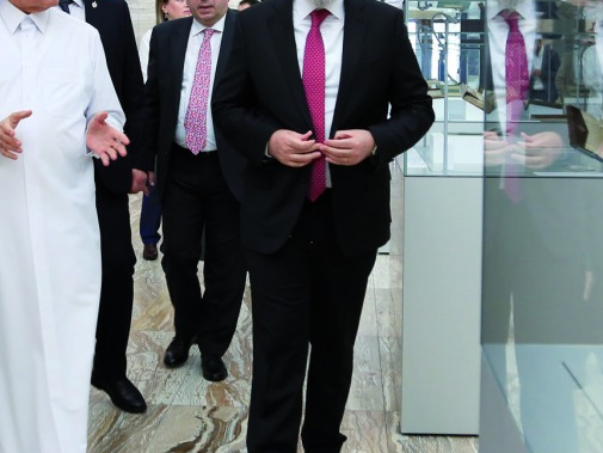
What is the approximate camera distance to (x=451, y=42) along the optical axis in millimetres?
14246

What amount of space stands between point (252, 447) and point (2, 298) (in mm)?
876

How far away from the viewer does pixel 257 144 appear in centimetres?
347

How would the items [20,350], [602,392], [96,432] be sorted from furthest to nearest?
[96,432], [20,350], [602,392]

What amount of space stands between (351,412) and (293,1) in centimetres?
192

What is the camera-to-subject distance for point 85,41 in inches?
144

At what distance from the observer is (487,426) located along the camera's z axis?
93.9 inches

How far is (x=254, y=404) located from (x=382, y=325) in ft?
10.1

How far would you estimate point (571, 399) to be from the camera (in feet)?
5.68

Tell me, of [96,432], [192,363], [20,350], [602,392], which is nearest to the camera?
[602,392]

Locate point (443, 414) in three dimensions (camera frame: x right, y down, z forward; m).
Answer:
(0.53, 0.71, 4.53)

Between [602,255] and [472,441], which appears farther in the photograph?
[472,441]

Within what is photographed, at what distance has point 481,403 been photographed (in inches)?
97.2

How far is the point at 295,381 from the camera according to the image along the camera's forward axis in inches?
138

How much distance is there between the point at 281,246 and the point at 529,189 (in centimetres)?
142

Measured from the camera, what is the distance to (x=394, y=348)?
579 cm

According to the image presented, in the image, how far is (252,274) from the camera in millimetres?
3568

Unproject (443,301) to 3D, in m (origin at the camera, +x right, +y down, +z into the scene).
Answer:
(0.53, 0.28, 4.50)

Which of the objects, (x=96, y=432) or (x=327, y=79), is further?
(x=96, y=432)

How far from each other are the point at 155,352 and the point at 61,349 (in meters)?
2.27

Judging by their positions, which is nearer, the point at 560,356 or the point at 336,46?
the point at 560,356

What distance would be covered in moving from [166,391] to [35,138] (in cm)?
187

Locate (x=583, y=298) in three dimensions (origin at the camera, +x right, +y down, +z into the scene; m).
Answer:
(0.39, 0.10, 1.70)
